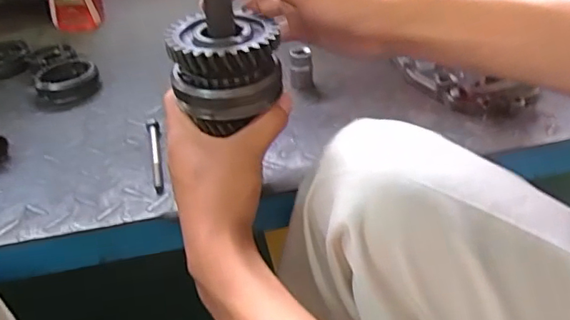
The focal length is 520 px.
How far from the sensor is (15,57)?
0.66m

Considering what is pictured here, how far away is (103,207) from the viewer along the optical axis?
1.393ft

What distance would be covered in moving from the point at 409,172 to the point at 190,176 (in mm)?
149

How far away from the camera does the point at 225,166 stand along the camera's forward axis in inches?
13.85

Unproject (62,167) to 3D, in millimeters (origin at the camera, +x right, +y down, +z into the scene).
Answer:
(-202, 7, 471)

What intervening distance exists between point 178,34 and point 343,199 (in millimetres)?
161

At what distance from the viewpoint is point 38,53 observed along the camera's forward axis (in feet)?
2.11

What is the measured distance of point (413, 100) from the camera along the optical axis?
20.75 inches

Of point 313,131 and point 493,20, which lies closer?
point 493,20

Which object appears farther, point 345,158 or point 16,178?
point 16,178

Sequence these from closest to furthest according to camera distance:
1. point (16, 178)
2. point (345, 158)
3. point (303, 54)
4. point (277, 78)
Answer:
1. point (345, 158)
2. point (277, 78)
3. point (16, 178)
4. point (303, 54)

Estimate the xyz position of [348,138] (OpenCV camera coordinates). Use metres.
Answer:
(0.042, -0.014, 0.339)

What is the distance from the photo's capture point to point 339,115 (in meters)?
0.51

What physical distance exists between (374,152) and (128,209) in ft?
0.69

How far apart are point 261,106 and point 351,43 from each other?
3.72 inches

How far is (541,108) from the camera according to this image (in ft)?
1.64

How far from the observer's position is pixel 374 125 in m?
0.35

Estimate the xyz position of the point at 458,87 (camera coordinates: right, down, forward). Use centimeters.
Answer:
(16.8, -7.0, 50.3)

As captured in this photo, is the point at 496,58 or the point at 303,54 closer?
the point at 496,58

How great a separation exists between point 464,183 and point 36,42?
2.198 ft

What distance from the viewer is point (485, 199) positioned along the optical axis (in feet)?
1.00

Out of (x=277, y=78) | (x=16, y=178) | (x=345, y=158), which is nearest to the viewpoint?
(x=345, y=158)

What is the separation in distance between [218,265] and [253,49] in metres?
0.14
